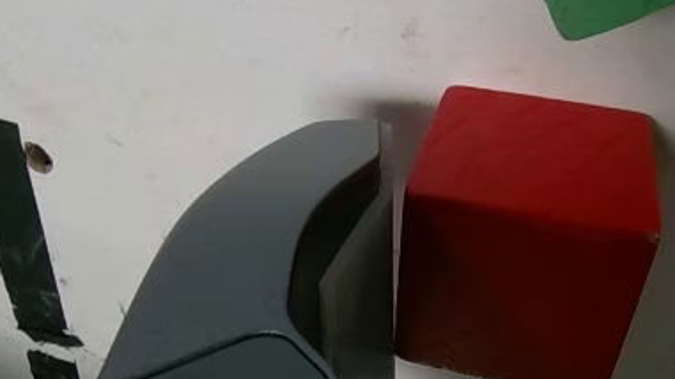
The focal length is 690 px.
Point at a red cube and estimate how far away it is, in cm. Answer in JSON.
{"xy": [532, 201], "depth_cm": 10.7}
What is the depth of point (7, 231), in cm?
20.2
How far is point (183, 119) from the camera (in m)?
0.161
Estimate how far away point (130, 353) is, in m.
0.075
